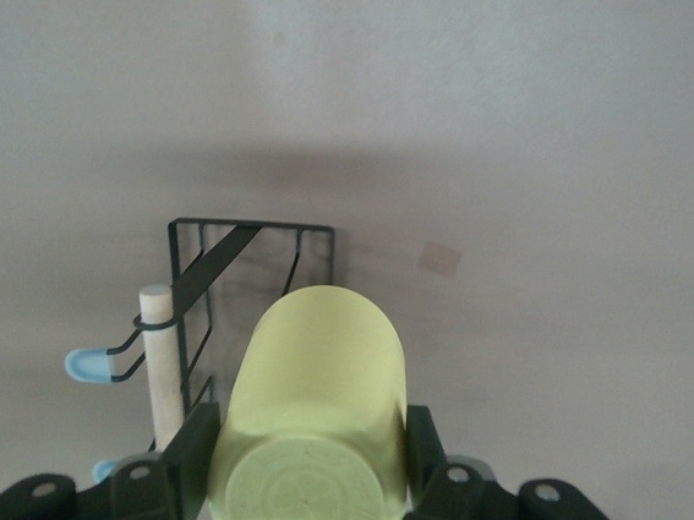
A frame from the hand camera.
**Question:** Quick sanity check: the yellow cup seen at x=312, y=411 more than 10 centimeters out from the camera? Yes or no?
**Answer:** yes

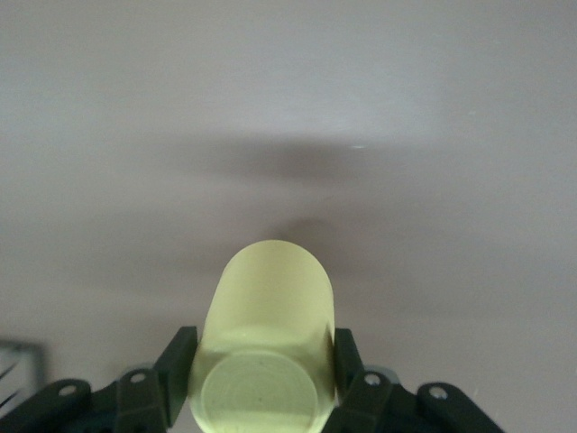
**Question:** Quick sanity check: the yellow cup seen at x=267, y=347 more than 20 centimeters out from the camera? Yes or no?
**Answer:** no

